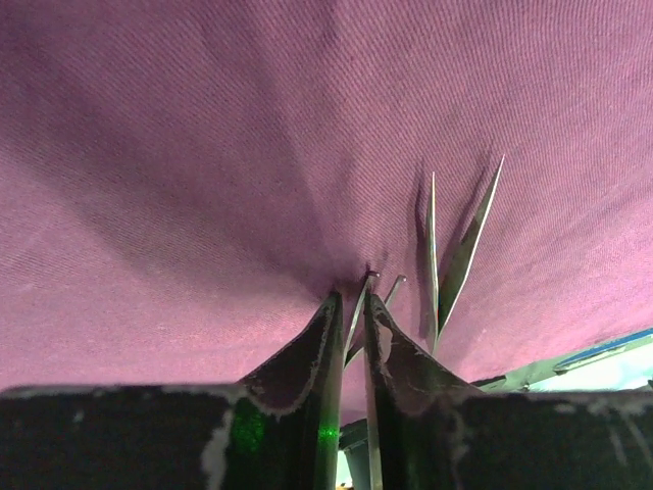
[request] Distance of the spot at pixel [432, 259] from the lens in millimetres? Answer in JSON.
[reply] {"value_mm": 129}
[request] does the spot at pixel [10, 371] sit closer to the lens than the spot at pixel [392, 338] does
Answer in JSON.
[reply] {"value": false}
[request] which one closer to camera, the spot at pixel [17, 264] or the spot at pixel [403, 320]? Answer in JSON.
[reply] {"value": "spot at pixel [17, 264]"}
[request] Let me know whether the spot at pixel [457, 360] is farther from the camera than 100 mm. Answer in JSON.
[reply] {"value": true}
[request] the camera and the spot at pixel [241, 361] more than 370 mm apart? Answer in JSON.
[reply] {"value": false}
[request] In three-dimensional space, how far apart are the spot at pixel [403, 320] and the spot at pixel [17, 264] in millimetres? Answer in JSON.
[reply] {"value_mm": 129}
